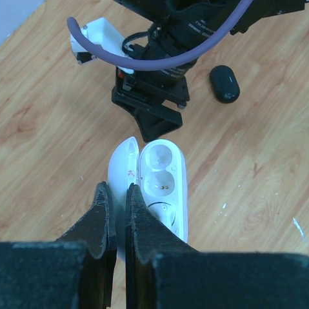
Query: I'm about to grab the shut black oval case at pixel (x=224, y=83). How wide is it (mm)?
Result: 40mm, roughly.
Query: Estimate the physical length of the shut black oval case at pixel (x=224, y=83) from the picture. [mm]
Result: That's around 64mm.
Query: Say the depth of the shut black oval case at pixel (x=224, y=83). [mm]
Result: It's 441mm away.
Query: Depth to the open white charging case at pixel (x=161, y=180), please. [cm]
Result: About 13.5cm.
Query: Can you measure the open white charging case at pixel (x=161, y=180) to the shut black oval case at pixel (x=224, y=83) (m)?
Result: About 0.361m.
